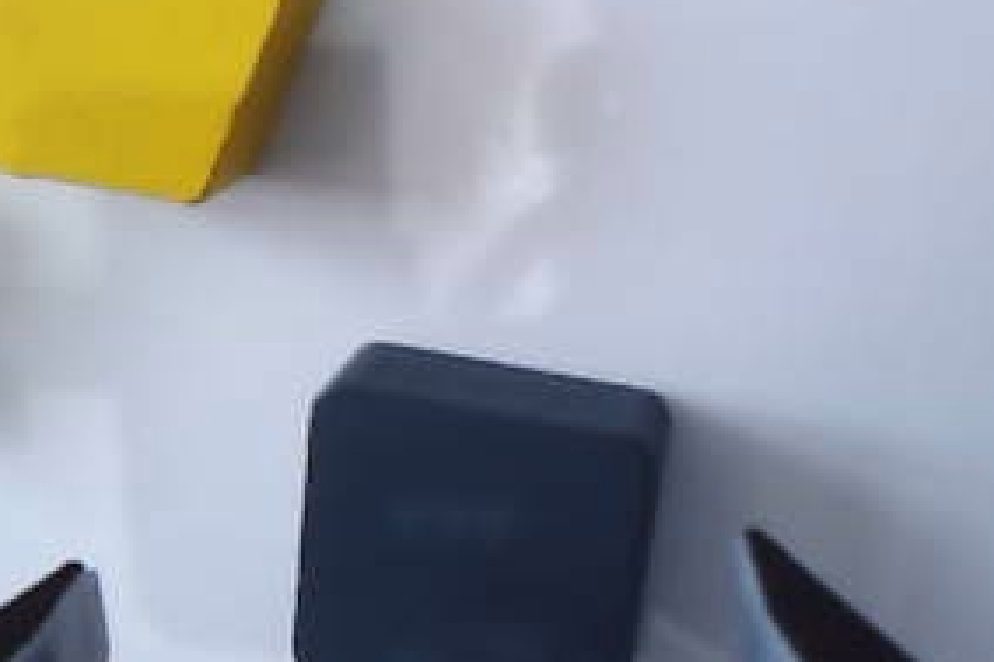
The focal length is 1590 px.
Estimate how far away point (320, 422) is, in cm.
14.4
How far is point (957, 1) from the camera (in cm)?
13.4
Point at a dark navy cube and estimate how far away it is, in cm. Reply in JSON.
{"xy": [481, 492], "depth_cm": 14.3}
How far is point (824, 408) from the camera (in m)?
0.148
